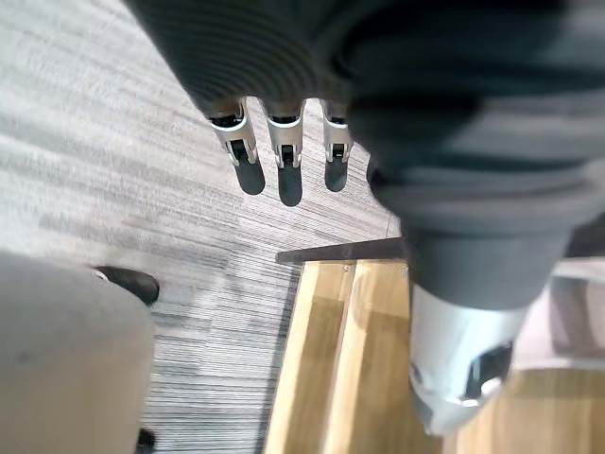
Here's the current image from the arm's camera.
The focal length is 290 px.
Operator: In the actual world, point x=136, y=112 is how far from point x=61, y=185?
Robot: ~17.7 cm
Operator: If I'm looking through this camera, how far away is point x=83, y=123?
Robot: ~48.6 cm
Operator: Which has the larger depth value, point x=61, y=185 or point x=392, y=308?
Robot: point x=61, y=185
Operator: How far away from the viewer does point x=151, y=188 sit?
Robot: ~52.0 cm
